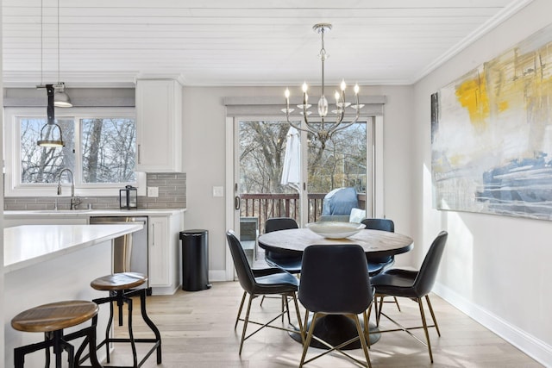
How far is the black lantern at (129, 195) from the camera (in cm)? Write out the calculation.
Edge pixels: (128, 184), (128, 209)
Actual span ~ 28.4 cm
Apparent span = 209 - 184 = 25 px
Focal length ~ 370 px
Distance = focal length * actual span / apparent span = 370 * 28.4 / 25 = 420.3 cm
